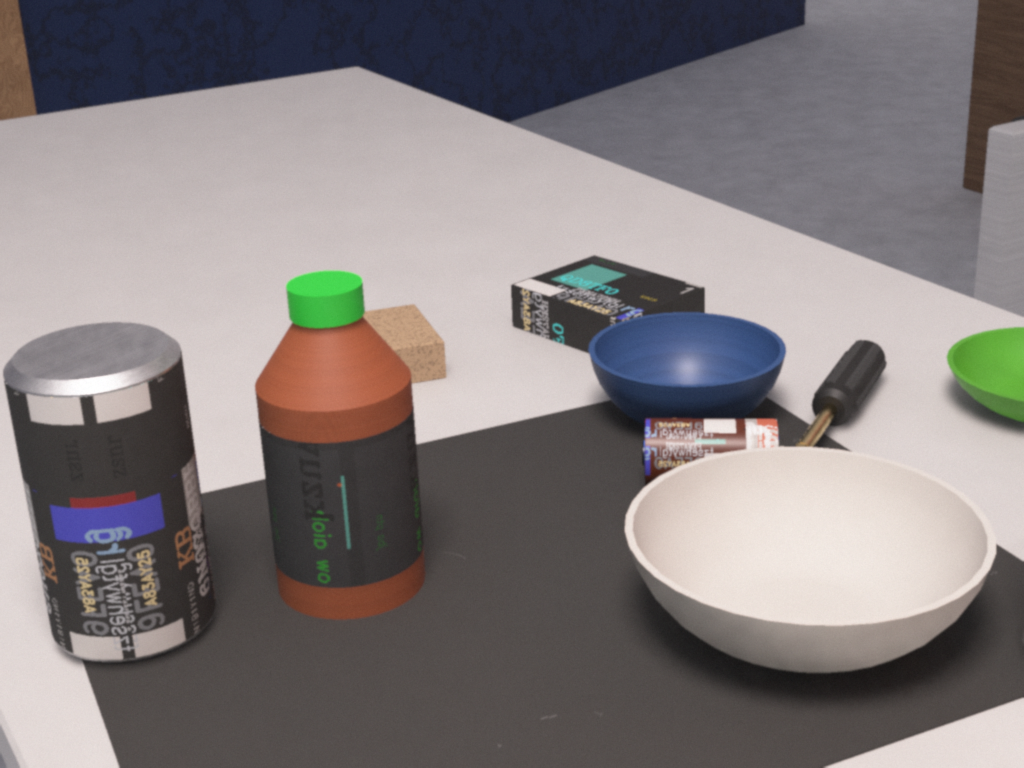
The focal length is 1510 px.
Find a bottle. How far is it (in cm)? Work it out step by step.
Pixel: (340, 457)
Opposite edges: (323, 271), (354, 618)
Apparent span = √((354 − 323)² + (618 − 271)²) = 348 px
Physical span ≈ 14.2 cm
Distance = focal length × physical span ÷ apparent span = 1510 × 14.2 ÷ 348 = 61.6 cm
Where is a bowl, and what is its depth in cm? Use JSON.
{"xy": [809, 555], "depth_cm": 63.5}
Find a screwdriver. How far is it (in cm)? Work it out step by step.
Pixel: (845, 388)
Opposite edges: (821, 384), (856, 410)
Apparent span = √((856 − 821)² + (410 − 384)²) = 44 px
Physical span ≈ 2.2 cm
Distance = focal length × physical span ÷ apparent span = 1510 × 2.2 ÷ 44 = 75.5 cm
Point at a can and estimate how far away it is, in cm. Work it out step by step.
Pixel: (112, 489)
Opposite edges: (85, 325), (146, 660)
Apparent span = √((146 − 85)² + (660 − 325)²) = 341 px
Physical span ≈ 13.3 cm
Distance = focal length × physical span ÷ apparent span = 1510 × 13.3 ÷ 341 = 58.9 cm
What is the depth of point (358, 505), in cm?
59.7
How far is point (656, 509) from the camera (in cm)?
61.9
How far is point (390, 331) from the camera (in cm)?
85.1
